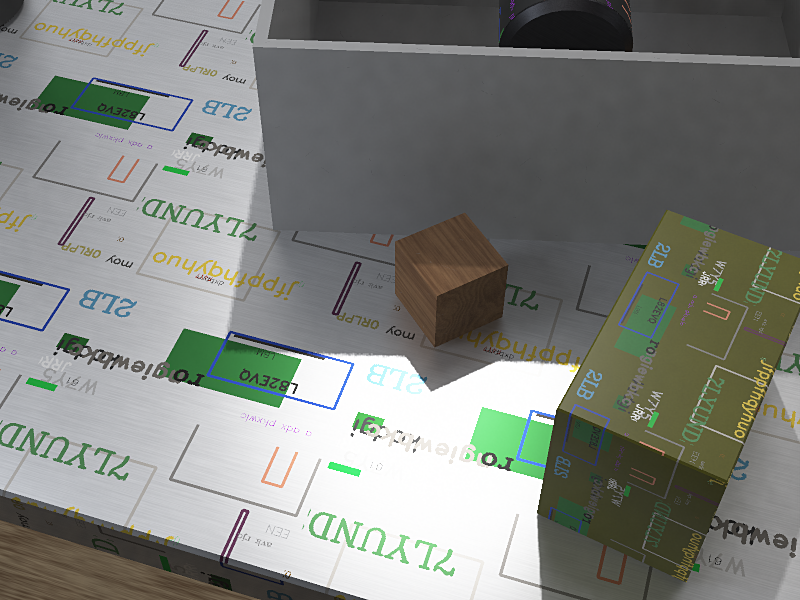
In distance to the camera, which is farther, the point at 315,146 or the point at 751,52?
the point at 751,52

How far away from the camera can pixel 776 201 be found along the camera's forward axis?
590 millimetres

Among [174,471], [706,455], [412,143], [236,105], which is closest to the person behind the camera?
[706,455]

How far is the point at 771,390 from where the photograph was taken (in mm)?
560

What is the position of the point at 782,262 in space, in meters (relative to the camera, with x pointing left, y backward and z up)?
(-0.162, -0.503, 0.016)

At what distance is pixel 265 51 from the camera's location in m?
0.533

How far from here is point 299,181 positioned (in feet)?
1.954

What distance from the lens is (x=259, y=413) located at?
55.0 centimetres

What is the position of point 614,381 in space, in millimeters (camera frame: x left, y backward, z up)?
(-84, -463, -32)

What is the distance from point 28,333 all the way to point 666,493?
1.032 ft

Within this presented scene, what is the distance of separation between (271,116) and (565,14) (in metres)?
0.148

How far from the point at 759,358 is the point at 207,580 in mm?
254

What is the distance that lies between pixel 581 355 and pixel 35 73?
36.8 cm

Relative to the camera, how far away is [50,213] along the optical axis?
63.1 cm

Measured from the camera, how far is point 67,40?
2.375ft

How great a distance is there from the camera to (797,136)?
0.556 meters

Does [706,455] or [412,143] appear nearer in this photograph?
[706,455]
